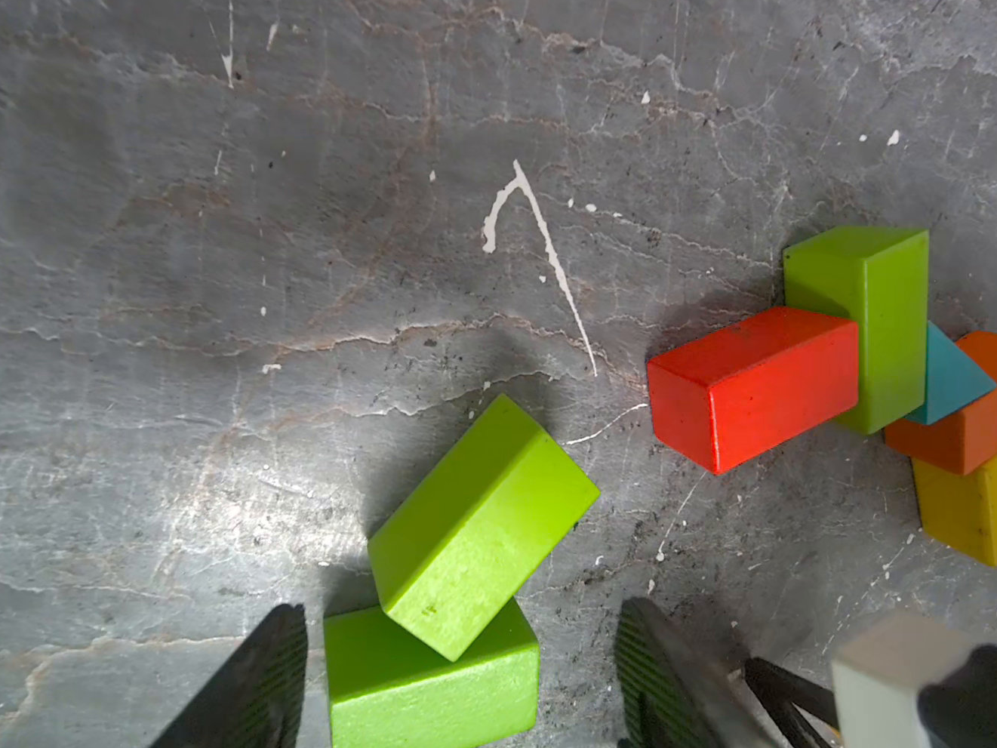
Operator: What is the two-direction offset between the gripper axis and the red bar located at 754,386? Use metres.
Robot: Right 0.088m / up 0.011m.
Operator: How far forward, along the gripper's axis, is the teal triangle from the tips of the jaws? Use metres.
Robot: 0.097m.
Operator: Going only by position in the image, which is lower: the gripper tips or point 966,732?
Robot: Point 966,732.
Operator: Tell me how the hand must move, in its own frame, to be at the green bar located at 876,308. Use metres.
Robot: Right 0.132m / up 0.027m / forward 0.089m.
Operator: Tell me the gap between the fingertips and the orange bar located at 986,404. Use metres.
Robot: 0.226m.
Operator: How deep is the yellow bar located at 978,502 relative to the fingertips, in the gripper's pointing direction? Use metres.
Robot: 0.103m.
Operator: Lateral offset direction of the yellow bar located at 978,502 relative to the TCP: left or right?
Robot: Right.
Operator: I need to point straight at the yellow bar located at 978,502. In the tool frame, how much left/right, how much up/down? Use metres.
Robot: Right 0.220m / down 0.062m.
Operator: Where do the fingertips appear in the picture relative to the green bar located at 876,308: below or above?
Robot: Below.
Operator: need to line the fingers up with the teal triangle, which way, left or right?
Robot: Right.
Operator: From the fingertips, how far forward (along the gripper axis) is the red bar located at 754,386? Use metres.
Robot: 0.070m.
